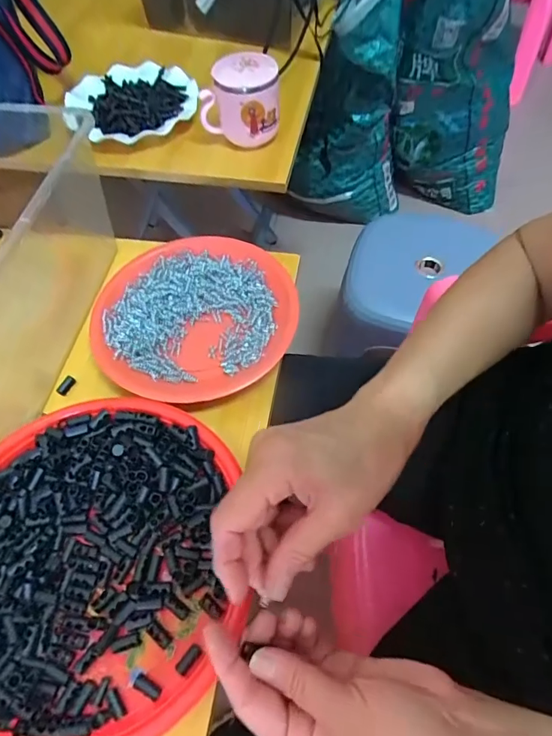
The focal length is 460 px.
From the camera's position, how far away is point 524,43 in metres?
1.185

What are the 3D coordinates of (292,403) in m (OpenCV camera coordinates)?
(0.015, 0.033, 0.421)

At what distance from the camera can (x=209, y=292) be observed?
47.0cm

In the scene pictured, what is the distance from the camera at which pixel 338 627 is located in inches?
19.59

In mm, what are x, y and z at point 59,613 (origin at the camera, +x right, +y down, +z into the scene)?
(-153, 172, 321)

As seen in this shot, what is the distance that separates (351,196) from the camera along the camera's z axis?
3.882ft

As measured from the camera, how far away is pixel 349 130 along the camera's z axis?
104.0 cm

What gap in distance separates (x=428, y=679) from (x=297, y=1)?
2.781ft

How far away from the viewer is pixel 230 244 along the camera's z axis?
19.10 inches

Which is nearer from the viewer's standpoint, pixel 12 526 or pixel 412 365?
pixel 412 365

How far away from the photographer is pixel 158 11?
0.771 metres

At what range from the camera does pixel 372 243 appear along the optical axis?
832 millimetres

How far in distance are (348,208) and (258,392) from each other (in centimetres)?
93.7

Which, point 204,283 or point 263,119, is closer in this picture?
point 204,283

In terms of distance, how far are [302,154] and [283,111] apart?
0.139 m

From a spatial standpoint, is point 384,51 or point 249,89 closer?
point 249,89

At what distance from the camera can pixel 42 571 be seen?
0.330 meters

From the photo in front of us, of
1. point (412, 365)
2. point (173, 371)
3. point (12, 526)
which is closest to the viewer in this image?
point (412, 365)

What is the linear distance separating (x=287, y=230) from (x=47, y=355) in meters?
0.812

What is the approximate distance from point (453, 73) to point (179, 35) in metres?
0.635

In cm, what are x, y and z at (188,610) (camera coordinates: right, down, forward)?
(-6.2, 17.2, 32.4)

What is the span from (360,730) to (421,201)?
128.0 centimetres

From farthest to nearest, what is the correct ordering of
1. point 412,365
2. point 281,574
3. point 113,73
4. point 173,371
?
1. point 113,73
2. point 173,371
3. point 412,365
4. point 281,574
